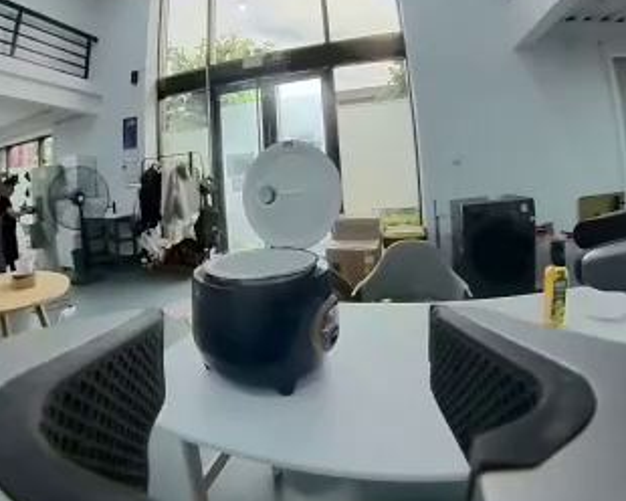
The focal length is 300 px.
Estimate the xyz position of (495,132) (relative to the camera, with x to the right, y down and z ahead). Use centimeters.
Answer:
(213.3, -125.5, 305.2)

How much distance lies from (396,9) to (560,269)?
4080mm

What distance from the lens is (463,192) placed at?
332.5 cm

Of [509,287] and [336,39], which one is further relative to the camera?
[336,39]

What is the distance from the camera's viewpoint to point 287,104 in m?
3.87

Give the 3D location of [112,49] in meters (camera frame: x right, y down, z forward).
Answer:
(-3.660, -3.366, 4.053)

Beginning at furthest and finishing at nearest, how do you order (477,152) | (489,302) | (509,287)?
(477,152), (509,287), (489,302)

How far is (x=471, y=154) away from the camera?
3.19 m

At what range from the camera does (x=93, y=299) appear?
3273 mm

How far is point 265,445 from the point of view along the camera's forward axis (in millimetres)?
477

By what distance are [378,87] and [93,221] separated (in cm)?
495.6

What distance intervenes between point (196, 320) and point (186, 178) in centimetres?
387.1

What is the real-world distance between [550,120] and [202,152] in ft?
15.57

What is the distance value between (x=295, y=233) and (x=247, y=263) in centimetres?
16.3

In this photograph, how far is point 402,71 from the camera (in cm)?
337.2

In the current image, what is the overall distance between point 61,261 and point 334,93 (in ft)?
18.22

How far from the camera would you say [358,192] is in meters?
3.91

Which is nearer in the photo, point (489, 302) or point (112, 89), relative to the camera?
point (489, 302)

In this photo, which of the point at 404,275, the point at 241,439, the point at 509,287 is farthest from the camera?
the point at 509,287

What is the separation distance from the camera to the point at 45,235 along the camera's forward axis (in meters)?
4.82

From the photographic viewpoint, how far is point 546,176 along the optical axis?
3016 mm

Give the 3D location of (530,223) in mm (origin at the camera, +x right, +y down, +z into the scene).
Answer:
(1900, -147, 2406)

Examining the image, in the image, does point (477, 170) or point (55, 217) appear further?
point (55, 217)
